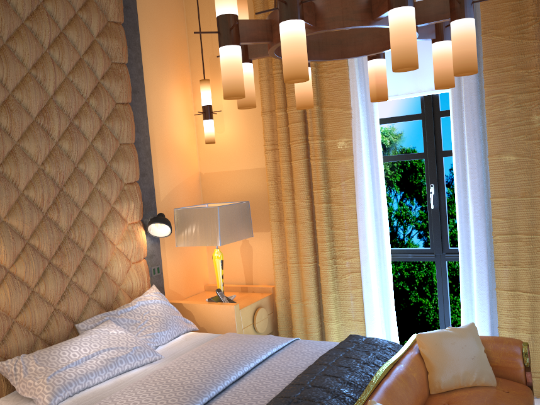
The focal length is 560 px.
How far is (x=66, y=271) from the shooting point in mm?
3540

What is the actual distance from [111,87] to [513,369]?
315 cm

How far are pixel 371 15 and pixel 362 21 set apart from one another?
0.04 meters

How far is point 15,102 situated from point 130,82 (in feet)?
3.56

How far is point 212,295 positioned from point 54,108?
6.84ft

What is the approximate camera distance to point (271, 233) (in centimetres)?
450

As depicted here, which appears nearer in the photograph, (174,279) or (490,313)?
(490,313)

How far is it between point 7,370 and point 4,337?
20 centimetres

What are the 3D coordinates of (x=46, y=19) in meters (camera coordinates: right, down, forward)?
(-1.40, -1.14, 3.48)

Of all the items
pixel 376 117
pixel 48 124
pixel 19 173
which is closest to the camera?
pixel 19 173

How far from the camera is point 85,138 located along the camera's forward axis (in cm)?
376

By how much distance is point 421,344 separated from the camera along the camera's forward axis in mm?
3107

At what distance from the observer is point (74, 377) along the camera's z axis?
9.78 ft

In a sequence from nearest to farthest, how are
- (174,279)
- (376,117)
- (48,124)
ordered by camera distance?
(48,124), (376,117), (174,279)

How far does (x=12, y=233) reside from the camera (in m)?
3.19

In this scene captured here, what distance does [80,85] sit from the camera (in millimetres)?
3718

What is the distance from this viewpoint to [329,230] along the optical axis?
4.30m

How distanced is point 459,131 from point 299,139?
116 cm

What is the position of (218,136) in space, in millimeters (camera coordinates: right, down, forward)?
(-450, -574, 4891)

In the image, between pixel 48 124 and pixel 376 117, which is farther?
pixel 376 117

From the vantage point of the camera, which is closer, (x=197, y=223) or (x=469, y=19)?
(x=469, y=19)

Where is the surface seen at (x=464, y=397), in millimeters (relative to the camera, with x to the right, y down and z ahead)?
(1000, 999, 2874)

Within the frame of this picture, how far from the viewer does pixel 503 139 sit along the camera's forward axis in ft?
12.1
